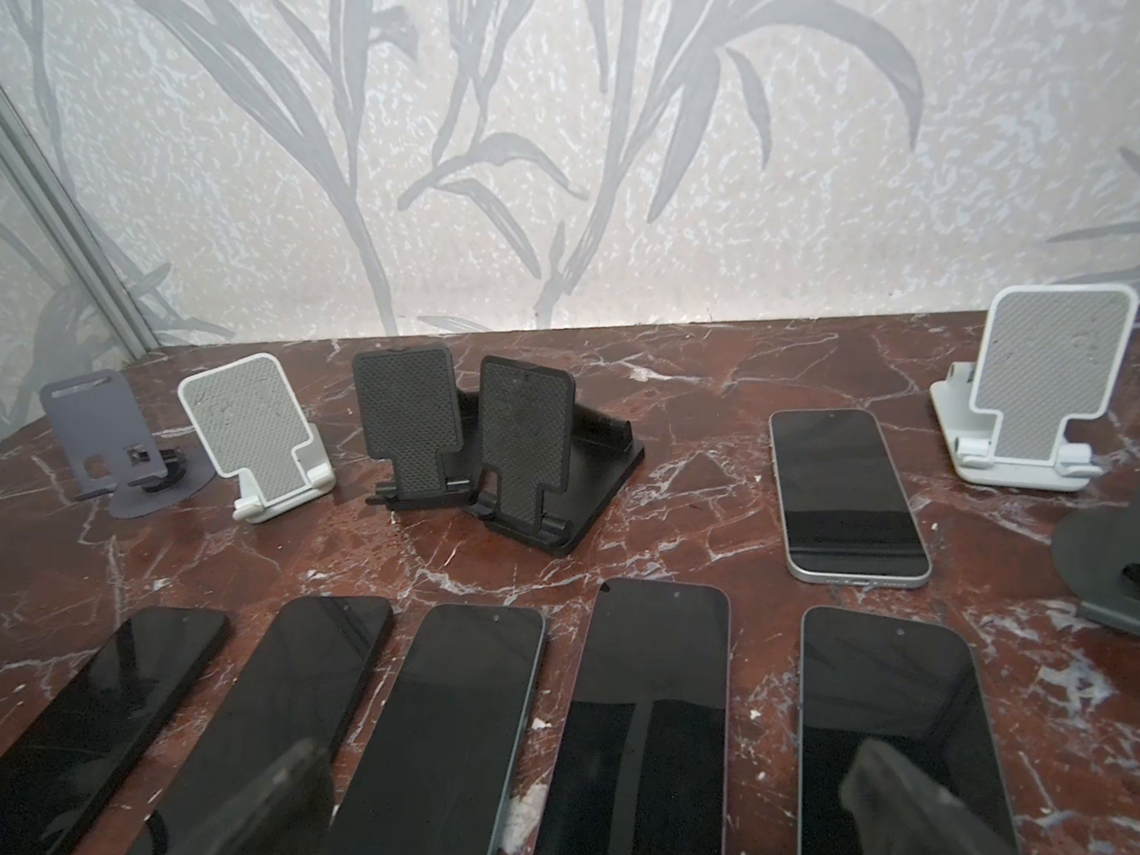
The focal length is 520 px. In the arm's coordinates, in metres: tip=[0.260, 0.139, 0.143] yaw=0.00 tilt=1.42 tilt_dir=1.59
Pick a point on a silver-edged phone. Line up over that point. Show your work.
Silver-edged phone: pixel (846, 488)
Where the gripper would land: below the image
Gap right in the image ~ 0.149 m
Gap up in the image ~ 0.207 m
Image right, in the arm's axes = (cos(yaw), sin(yaw)) = (cos(0.00), sin(0.00)) = (1.000, 0.000)
Image up, in the arm's axes = (-sin(yaw), cos(yaw)) = (0.000, 1.000)
Move = gap right * image right + gap up * image up = 0.149 * (1.000, 0.000) + 0.207 * (0.000, 1.000) = (0.149, 0.207) m
New position = tip + move = (0.260, 0.139) + (0.149, 0.207) = (0.409, 0.346) m
Length of the move = sqrt(0.149**2 + 0.207**2) = 0.255 m
Lined up before the move (within 0.02 m)? 0.255 >= 0.02, so no
